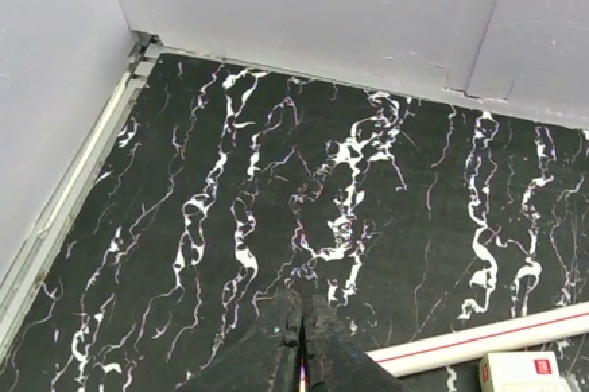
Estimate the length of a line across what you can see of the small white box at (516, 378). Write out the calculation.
Actual size ≈ 6.2 cm
Opposite edges: (480, 378), (562, 378)
Size in pixels = 562 - 480 = 82 px
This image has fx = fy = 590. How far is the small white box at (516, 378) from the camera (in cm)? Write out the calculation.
Depth = focal length · actual size / size in pixels = 590 · 6.2 / 82 = 44.6 cm
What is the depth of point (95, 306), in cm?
52.3
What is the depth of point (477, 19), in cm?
55.0
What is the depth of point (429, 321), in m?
0.511
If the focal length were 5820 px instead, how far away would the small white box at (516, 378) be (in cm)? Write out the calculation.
Depth = focal length · actual size / size in pixels = 5820 · 6.2 / 82 = 440.0 cm
